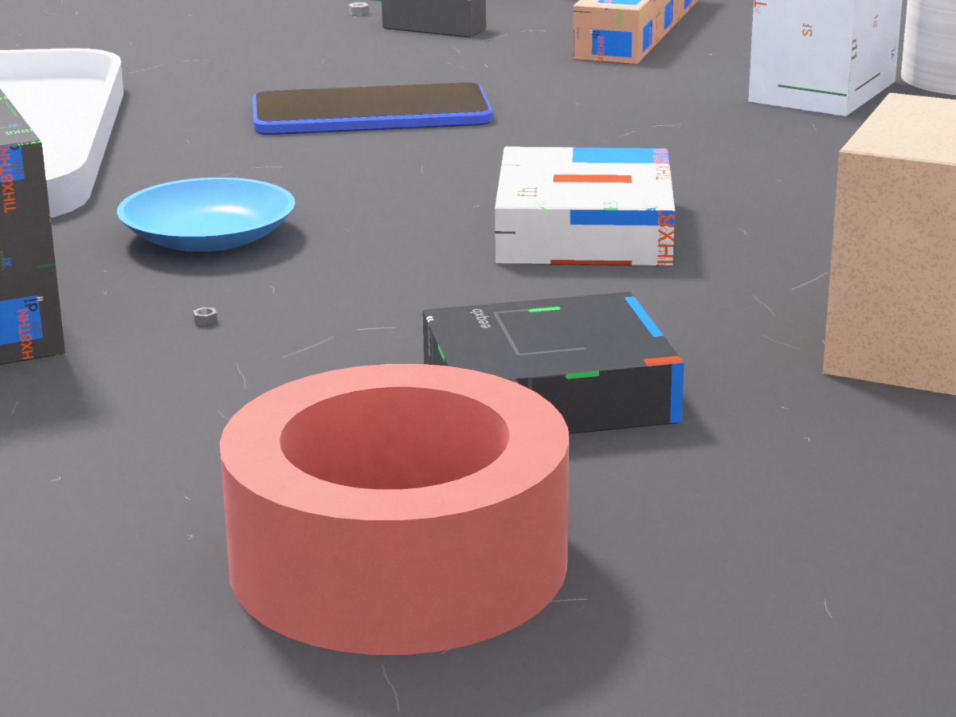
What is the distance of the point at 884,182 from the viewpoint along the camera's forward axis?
0.72 metres

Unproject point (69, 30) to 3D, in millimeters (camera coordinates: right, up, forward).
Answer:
(-289, 232, 1308)

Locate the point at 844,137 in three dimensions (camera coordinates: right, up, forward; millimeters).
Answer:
(211, 127, 1064)

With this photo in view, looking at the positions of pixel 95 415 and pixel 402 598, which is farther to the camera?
pixel 95 415

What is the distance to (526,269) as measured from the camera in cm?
87.8

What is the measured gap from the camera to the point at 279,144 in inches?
41.74

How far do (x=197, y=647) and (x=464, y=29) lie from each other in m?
0.77

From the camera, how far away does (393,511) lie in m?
0.56

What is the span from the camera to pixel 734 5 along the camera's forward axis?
1.36 m

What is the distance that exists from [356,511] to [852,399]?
0.26 meters

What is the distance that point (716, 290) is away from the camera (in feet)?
2.79

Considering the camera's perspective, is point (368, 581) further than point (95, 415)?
No

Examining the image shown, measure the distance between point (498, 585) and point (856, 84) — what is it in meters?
0.61

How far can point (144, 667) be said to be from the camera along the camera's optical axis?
1.879 ft

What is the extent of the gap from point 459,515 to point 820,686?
12.1 cm

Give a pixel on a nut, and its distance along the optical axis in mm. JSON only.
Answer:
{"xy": [205, 316], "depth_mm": 816}

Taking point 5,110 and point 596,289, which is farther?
point 596,289

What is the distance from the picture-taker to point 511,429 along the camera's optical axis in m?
0.61
